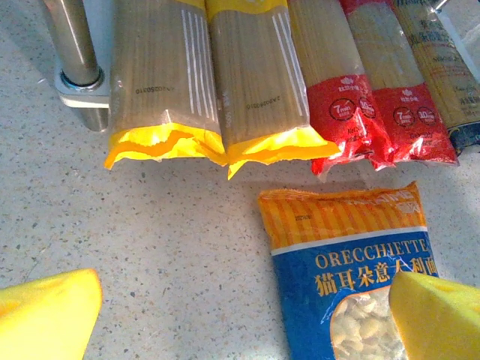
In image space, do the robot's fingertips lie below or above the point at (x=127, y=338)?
above

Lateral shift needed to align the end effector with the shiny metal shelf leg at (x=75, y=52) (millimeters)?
113 left

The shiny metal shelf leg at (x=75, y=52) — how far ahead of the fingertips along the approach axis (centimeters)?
14.0

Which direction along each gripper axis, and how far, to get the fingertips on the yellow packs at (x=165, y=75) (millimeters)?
57 left; 45 up; 151 forward

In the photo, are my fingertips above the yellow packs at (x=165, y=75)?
no

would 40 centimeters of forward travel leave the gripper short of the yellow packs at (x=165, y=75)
no

